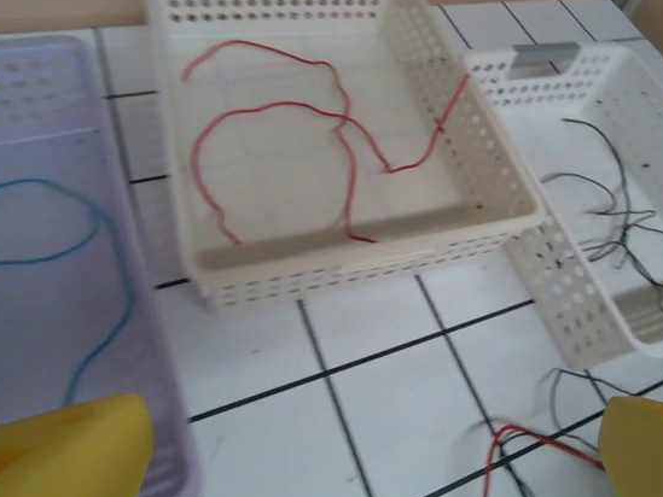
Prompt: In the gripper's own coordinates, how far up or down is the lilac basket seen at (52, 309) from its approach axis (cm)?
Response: down: 11.0

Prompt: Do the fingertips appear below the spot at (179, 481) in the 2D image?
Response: no

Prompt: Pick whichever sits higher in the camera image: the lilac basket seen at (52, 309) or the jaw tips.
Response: the lilac basket seen at (52, 309)

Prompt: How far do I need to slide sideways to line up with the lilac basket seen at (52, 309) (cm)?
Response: left: 21.7

